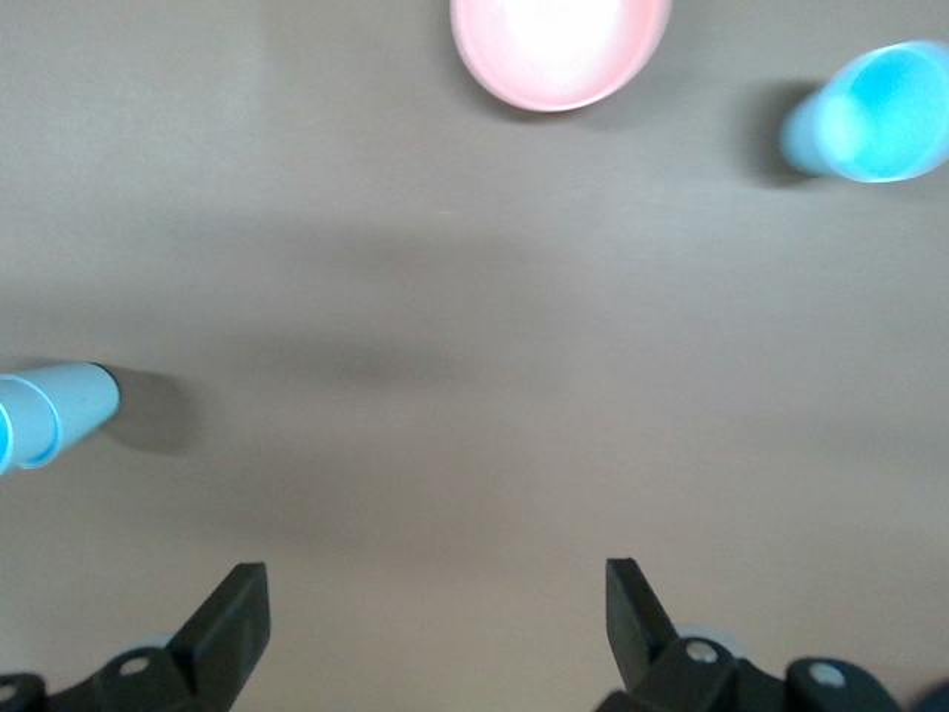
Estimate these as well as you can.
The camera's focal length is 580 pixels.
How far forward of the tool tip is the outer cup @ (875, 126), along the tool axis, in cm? About 24.7 centimetres.
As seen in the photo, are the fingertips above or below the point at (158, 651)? In the photo, the fingertips are above the point at (158, 651).
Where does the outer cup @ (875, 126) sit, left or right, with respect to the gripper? Right for the outer cup @ (875, 126).
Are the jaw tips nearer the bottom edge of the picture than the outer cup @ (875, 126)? Yes.
